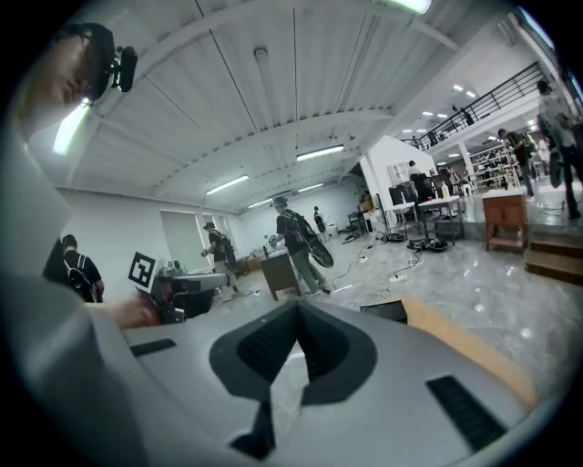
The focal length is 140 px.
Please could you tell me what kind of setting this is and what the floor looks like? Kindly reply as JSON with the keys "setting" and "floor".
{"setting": "large indoor workspace", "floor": "shiny grey"}
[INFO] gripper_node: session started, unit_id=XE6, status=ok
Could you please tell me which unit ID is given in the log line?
The unit ID in the log line is XE6.
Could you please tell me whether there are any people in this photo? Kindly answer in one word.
Yes
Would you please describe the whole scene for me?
This is a wide fisheye view of a large, bright indoor space with white walls, a pale ribbed ceiling and a shiny grey floor. Several people are standing around, some of them wearing backpacks, with desks and other furniture nearby. Parts of a grey and black gripper fill the foreground, and a raised level with a railing can be seen on the right.
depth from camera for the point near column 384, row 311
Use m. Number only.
0.60
